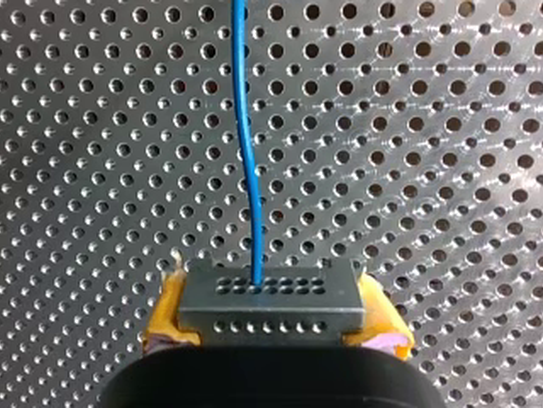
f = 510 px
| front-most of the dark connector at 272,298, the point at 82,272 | the dark connector at 272,298 |
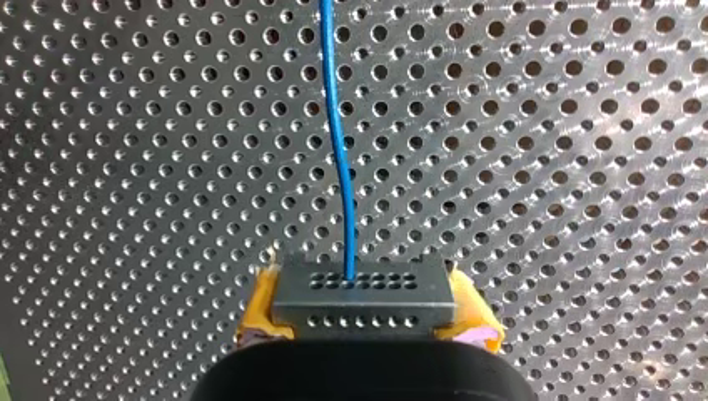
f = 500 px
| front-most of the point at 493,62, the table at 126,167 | the point at 493,62 |
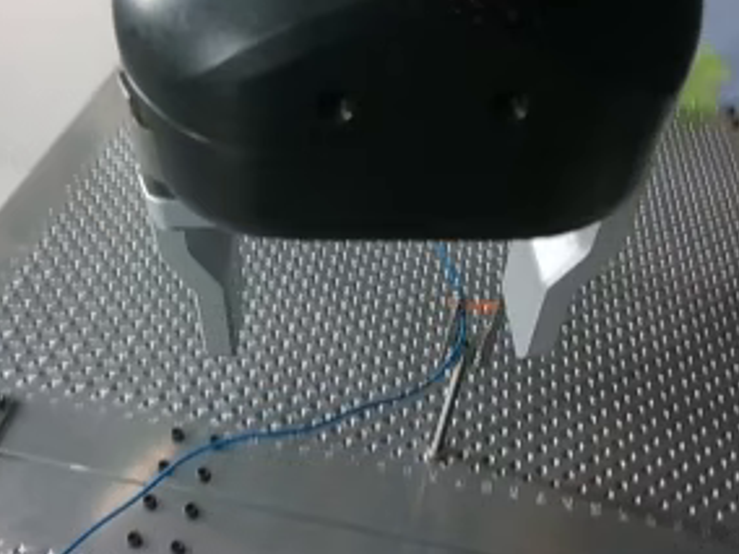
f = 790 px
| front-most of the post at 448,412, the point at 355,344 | the post at 448,412 |
